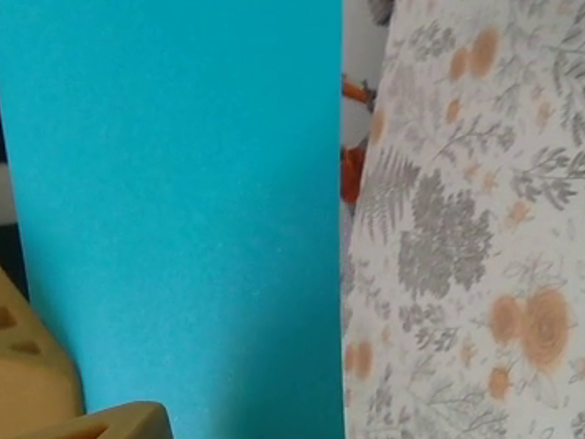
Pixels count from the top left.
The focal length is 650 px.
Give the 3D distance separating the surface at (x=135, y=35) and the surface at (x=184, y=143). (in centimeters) 2.1 cm
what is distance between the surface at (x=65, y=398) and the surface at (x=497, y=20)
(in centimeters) 41.8 cm
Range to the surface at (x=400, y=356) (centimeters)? 54.1 cm
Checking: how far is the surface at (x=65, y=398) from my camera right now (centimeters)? 13.8 cm
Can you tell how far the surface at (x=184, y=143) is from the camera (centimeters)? 11.2 cm
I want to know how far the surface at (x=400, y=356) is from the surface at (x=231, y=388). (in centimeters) 44.6 cm
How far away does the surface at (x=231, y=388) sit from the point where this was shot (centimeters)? 11.5 cm
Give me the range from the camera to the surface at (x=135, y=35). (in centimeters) 11.5 cm
